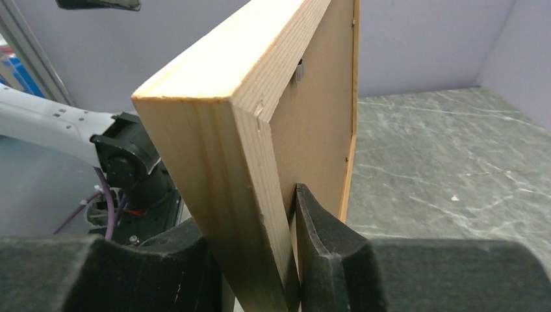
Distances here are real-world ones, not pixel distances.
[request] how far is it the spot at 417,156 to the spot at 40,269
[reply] 56.0 centimeters
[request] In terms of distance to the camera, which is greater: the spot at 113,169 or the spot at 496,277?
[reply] the spot at 113,169
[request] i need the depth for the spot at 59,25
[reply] 55.4 centimeters
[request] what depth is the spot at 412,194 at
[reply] 45.1 centimeters
